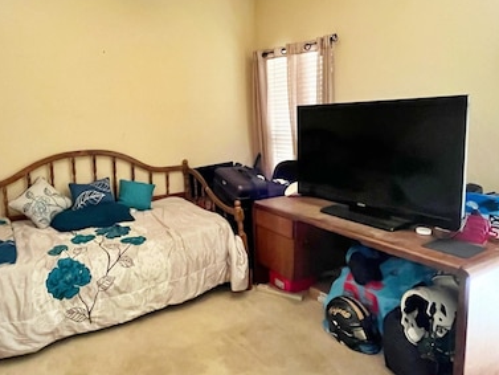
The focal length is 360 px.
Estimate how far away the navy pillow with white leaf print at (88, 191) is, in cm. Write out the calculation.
Endpoints: (70, 197), (112, 190)
Real span: about 33.0 cm
Span in the image = sqrt((112 - 70)^2 + (197 - 190)^2) = 43 px
Distance from the camera = focal length * real span / span in the image = 360 * 33.0 / 43 = 276.3 cm
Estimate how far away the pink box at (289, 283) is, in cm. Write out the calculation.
Endpoints: (268, 276), (311, 285)
Real span: about 30.9 cm
Span in the image = sqrt((311 - 268)^2 + (285 - 276)^2) = 44 px
Distance from the camera = focal length * real span / span in the image = 360 * 30.9 / 44 = 252.8 cm
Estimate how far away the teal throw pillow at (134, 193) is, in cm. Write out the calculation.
Endpoints: (118, 192), (153, 197)
Real span: about 29.4 cm
Span in the image = sqrt((153 - 118)^2 + (197 - 192)^2) = 35 px
Distance from the camera = focal length * real span / span in the image = 360 * 29.4 / 35 = 302.4 cm
